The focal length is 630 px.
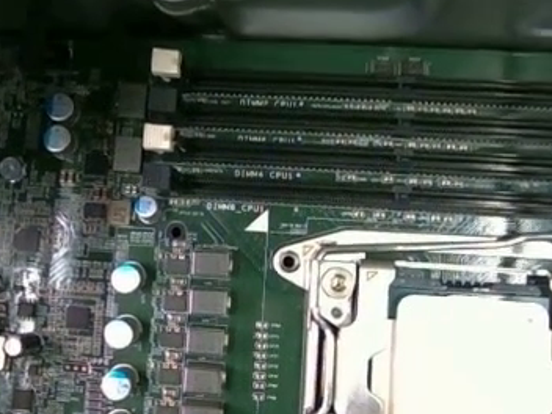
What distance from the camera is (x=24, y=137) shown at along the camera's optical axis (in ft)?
0.58

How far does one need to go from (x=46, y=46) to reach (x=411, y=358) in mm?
134

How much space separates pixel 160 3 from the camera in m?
0.16

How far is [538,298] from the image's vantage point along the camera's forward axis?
0.555 feet

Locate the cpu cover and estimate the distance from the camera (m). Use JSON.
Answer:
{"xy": [334, 345], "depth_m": 0.167}

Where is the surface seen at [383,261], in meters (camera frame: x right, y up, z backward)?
(0.028, -0.014, -0.170)

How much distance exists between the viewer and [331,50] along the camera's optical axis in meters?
0.18

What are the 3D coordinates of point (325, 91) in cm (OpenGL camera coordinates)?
(1.3, 3.2, -17.8)

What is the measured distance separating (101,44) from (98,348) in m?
0.09

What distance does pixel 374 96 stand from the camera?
0.584 ft

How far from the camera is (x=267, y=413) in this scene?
170mm

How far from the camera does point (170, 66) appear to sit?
16.0cm

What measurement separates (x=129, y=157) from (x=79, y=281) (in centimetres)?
3.8

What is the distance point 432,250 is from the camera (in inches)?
6.82
